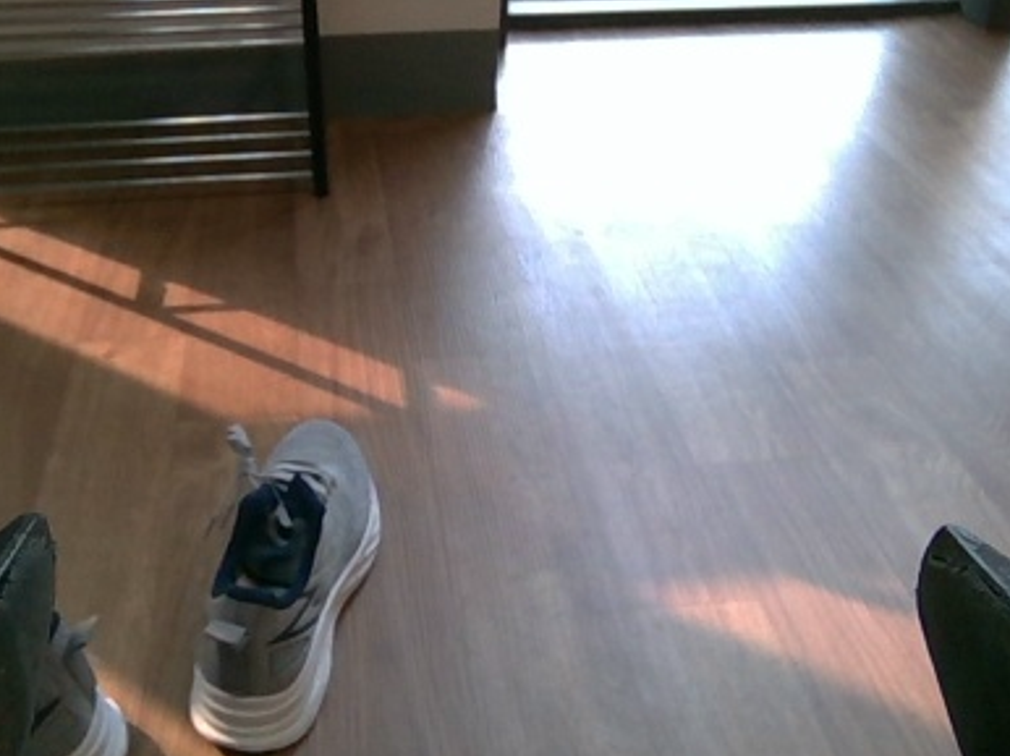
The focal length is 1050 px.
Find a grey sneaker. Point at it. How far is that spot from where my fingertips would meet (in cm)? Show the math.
Where the fingertips would meet: pixel (485, 552), depth: about 10.0 cm
Grey sneaker: pixel (307, 529), depth: about 61.6 cm
Ahead = object depth - fingertip depth = 61.6 - 10.0 = 51.6 cm
Right of the fingertips: about -6.5 cm
Down from the fingertips: about 10.2 cm
Total distance = sqrt(ahead^2 + right^2 + down^2) = sqrt(51.6^2 + (-6.5)^2 + 10.2^2) = 53.0 cm
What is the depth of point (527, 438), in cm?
88.1
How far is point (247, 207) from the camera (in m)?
1.243
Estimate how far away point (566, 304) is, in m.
1.056
